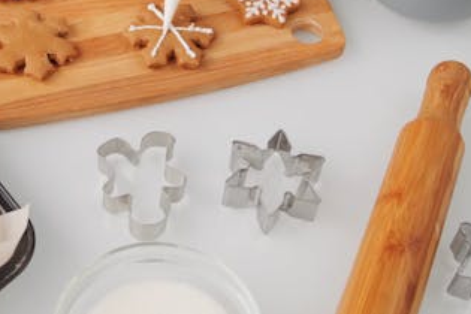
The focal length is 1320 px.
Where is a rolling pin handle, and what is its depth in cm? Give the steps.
Pixel: (447, 91)
Opposite edges: (437, 117), (459, 63)
Size in pixels = √((459 - 437)² + (117 - 63)²) = 58 px
Actual size ≈ 4.9 cm
Distance = focal length · actual size / size in pixels = 1320 · 4.9 / 58 = 111.5 cm
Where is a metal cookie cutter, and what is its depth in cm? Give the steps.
Pixel: (127, 199)
Opposite edges: (123, 139), (151, 239)
Size in pixels = √((151 - 123)² + (239 - 139)²) = 104 px
Actual size ≈ 8.6 cm
Distance = focal length · actual size / size in pixels = 1320 · 8.6 / 104 = 109.2 cm
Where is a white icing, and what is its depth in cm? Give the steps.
Pixel: (171, 30)
Opposite edges: (130, 26), (213, 33)
Size in pixels = √((213 - 130)² + (33 - 26)²) = 83 px
Actual size ≈ 7.4 cm
Distance = focal length · actual size / size in pixels = 1320 · 7.4 / 83 = 117.7 cm
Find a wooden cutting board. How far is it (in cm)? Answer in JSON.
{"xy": [112, 21], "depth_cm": 121.1}
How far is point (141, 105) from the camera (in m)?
1.167
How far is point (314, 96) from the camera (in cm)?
118.0
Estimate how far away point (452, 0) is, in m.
1.184
